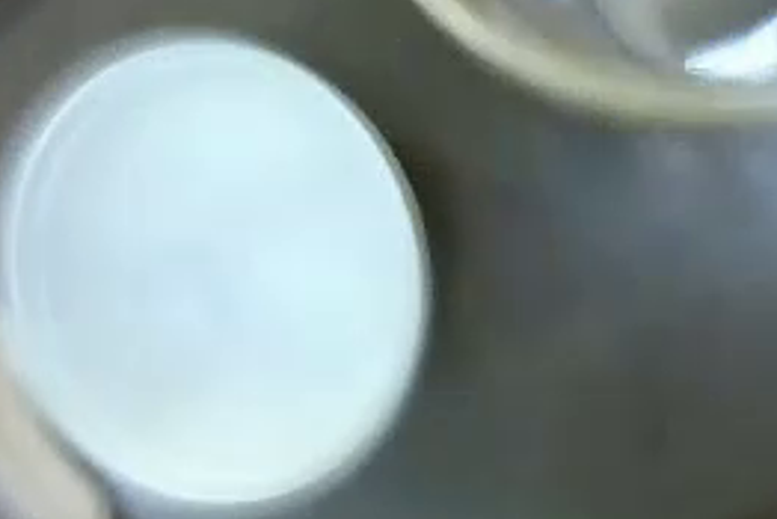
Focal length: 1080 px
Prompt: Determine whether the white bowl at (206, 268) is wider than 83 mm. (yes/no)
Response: yes

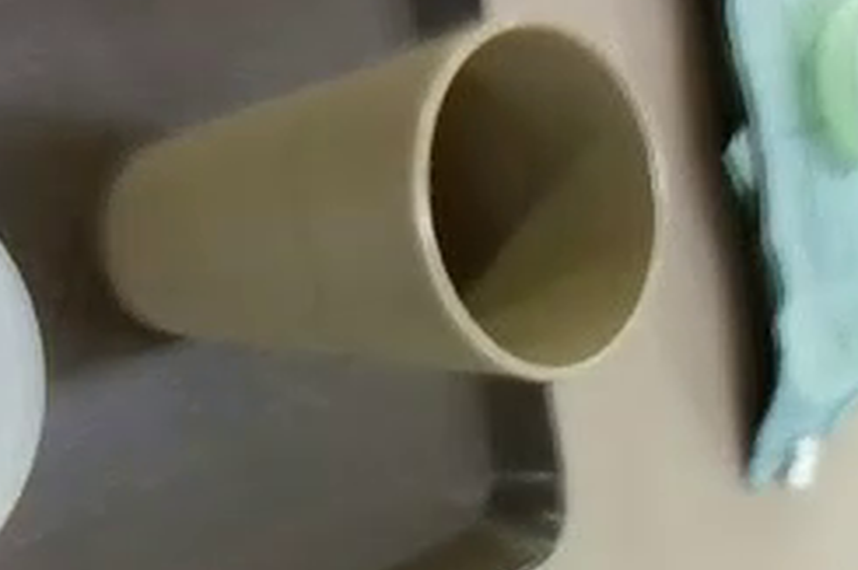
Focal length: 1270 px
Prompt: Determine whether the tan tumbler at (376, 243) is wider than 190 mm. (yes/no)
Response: no

